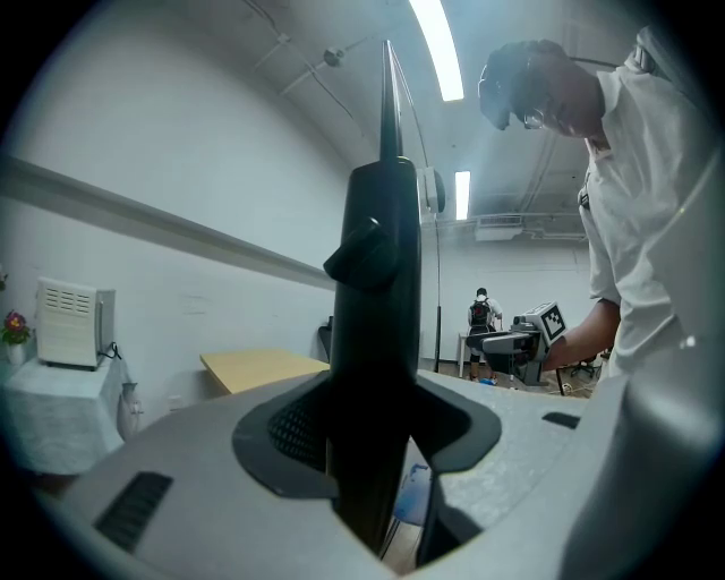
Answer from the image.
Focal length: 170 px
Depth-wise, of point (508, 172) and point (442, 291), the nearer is point (508, 172).
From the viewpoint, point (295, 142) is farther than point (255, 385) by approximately 0.75 m.
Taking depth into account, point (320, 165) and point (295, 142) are 0.40 m apart.
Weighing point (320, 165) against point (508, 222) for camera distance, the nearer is point (320, 165).
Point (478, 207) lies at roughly 3.09 m from the camera.
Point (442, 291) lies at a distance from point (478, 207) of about 2.07 m.
